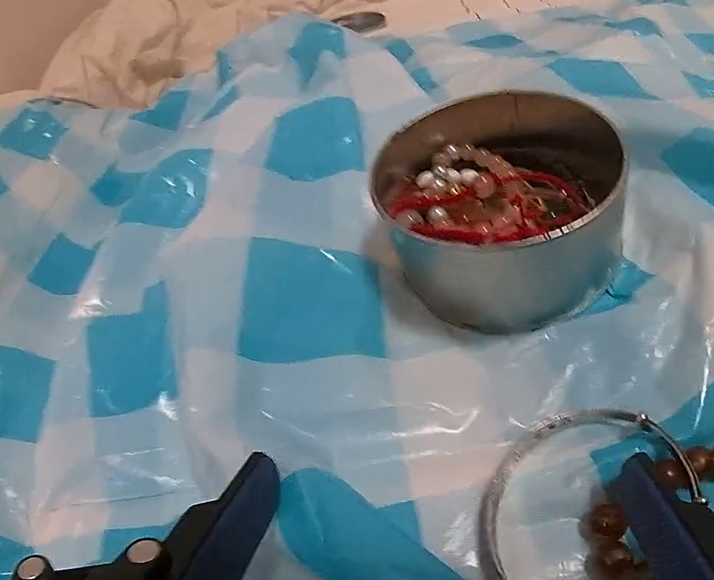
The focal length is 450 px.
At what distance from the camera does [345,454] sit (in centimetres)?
13.8

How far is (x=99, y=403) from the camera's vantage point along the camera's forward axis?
0.180 meters

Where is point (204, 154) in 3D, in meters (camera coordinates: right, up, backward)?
(-0.096, 0.084, -0.261)

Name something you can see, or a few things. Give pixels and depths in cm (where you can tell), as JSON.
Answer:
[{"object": "tin", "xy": [509, 290], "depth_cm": 14.7}, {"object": "bangle", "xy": [564, 522]}]

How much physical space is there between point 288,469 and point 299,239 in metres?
0.101

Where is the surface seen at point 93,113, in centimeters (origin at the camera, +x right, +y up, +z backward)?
(-27.0, 17.7, -37.3)

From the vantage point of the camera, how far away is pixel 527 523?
109 mm

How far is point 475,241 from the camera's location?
0.158 meters

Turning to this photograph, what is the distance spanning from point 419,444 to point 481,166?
0.438 ft

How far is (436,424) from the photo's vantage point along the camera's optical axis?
0.140 m

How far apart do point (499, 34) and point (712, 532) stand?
48.3 centimetres

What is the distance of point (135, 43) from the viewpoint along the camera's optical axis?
546 mm

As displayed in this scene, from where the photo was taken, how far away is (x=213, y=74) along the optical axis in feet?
1.395

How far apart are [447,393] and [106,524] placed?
0.155 metres

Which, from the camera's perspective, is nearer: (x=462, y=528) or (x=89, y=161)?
(x=462, y=528)

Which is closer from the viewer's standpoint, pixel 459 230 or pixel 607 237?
pixel 607 237

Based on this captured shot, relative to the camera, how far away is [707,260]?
0.428ft
